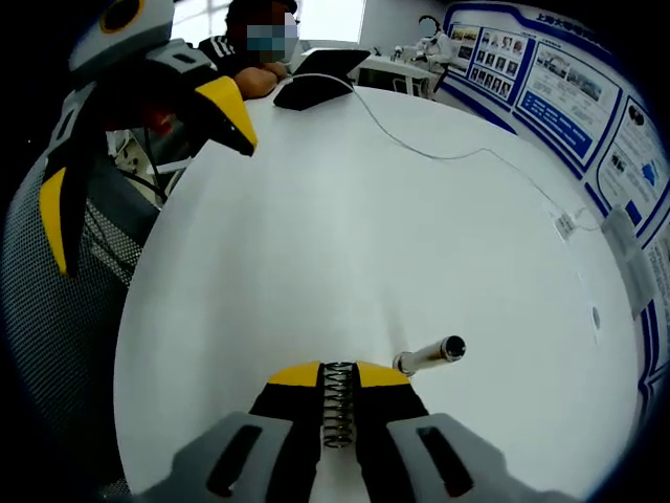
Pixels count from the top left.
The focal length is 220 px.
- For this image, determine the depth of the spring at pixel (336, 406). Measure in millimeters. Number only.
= 91
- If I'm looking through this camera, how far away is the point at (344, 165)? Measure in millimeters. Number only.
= 230
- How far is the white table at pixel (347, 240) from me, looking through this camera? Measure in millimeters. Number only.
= 173
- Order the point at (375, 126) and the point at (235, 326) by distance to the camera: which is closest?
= point at (235, 326)
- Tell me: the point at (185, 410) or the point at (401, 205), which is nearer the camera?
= point at (185, 410)
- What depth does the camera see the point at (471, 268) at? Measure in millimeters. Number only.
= 171
